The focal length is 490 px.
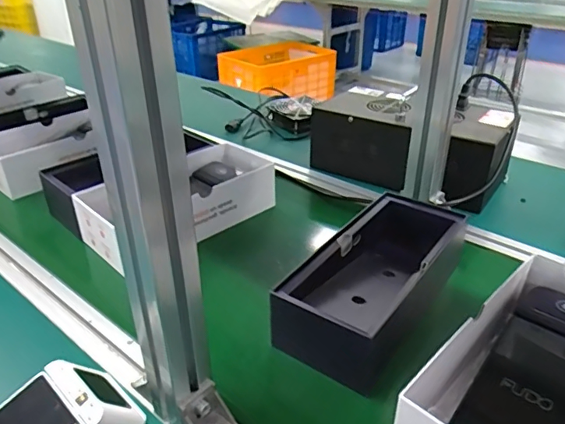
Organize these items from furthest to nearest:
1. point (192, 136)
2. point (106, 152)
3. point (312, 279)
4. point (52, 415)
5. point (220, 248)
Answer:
point (192, 136) → point (220, 248) → point (312, 279) → point (52, 415) → point (106, 152)

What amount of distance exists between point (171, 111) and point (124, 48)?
2.03 inches

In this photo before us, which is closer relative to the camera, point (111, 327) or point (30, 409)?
point (30, 409)

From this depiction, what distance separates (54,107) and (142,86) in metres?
0.802

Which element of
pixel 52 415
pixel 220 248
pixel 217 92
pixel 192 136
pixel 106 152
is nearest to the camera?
pixel 106 152

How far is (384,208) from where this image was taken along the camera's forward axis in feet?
2.064

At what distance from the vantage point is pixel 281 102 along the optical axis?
1.075 metres

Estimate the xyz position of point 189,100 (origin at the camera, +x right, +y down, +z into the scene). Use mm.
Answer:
(-175, -211, 923)

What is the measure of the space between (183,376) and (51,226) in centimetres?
61.9

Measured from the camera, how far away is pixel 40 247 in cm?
95.5

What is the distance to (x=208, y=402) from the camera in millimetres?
411

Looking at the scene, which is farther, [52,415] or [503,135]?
[503,135]

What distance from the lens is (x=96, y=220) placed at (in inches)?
24.77

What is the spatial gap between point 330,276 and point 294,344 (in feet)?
0.333

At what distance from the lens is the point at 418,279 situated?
1.626 ft

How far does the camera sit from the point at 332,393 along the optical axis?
472mm

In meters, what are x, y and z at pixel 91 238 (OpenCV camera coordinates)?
(-0.255, 0.035, 0.651)

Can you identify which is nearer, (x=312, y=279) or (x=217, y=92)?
(x=312, y=279)

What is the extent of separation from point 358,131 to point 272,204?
7.55 inches

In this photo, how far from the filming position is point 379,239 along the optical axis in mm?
631

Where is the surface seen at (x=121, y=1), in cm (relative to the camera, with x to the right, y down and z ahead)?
(-8.2, -10.8, 24.9)

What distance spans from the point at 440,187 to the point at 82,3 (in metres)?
0.556

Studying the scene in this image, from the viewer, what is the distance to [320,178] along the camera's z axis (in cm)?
86.7
